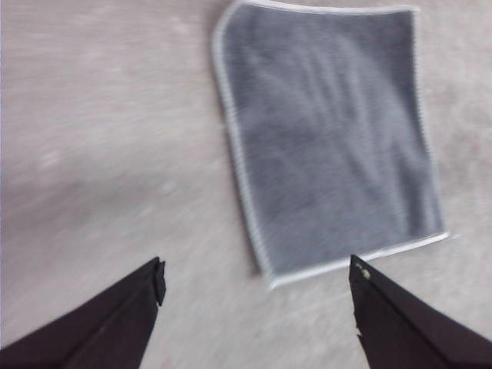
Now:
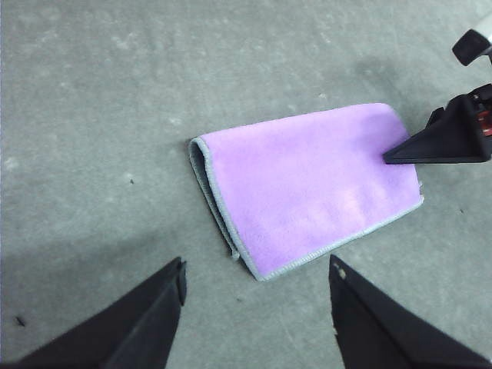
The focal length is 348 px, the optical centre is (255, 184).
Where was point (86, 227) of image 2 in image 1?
[121, 240]
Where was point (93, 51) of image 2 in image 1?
[147, 33]
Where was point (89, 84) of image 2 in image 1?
[139, 73]
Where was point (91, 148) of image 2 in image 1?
[134, 150]
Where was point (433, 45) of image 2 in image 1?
out of view
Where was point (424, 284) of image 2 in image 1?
hidden
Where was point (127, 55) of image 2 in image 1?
[183, 42]
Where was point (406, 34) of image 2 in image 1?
[473, 50]
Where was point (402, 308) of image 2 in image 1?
on the gripper
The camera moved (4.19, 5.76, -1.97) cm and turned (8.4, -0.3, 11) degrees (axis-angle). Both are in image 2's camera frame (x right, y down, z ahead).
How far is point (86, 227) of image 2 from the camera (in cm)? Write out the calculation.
Match in image 1: (121, 240)
Lens distortion: small
Corrected for the turn = (121, 240) rotated by (-8.4, 0.3, -11) degrees = (136, 319)
Shift in y = 319 - 227 = 92 px
Pixels from centre = 319 - 184 = 135 px
Depth = (focal length * move down - pixels from centre * move ahead) / shift = (348 * 5.76 - 135 * (-1.97)) / 92 = (2004.48 - (-265.95)) / 92 = 2270.43 / 92 = 24.7 cm
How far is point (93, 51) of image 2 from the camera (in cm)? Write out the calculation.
Match in image 1: (147, 33)
Lens distortion: small
Corrected for the turn = (147, 33) rotated by (-8.4, 0.3, -11) degrees = (133, 112)
Shift in y = 112 - 51 = 61 px
Pixels from centre = 112 - 184 = -72 px
Depth = (focal length * move down - pixels from centre * move ahead) / shift = (348 * 5.76 - (-72) * (-1.97)) / 61 = (2004.48 - 141.84) / 61 = 1862.64 / 61 = 30.5 cm
